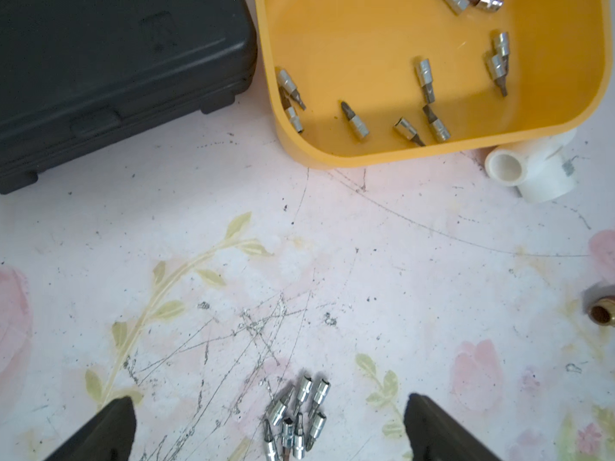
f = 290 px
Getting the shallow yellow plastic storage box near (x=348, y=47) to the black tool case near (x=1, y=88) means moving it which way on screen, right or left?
left
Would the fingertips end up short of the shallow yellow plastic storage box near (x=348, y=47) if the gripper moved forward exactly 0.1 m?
Yes.
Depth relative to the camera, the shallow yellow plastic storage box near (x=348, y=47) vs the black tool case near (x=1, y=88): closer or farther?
farther
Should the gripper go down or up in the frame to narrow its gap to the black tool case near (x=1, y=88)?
up
